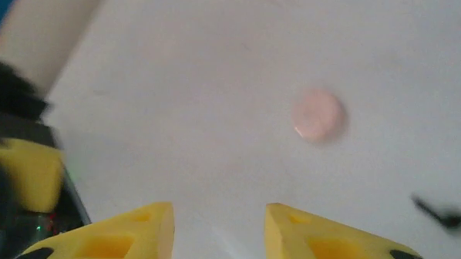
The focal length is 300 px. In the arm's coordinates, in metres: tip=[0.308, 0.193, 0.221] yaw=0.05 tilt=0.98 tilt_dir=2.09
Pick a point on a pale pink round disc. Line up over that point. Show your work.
Pale pink round disc: pixel (318, 116)
Where the gripper would land: (357, 222)
Error right in the picture: about -0.016 m
Error up in the picture: about 0.092 m
Picture right, in the arm's axes = (cos(yaw), sin(yaw)) = (cos(0.05), sin(0.05)) = (0.999, 0.050)
Picture up, in the arm's axes = (-sin(yaw), cos(yaw)) = (-0.050, 0.999)
Move = error right * picture right + error up * picture up = -0.016 * (0.999, 0.050) + 0.092 * (-0.050, 0.999) = (-0.021, 0.091) m
New position = tip + move = (0.308, 0.193) + (-0.021, 0.091) = (0.287, 0.284) m
Distance to move = sqrt((-0.021)^2 + 0.091^2) = 0.093 m
Lined up before the move (within 0.02 m)? 0.093 >= 0.02, so no
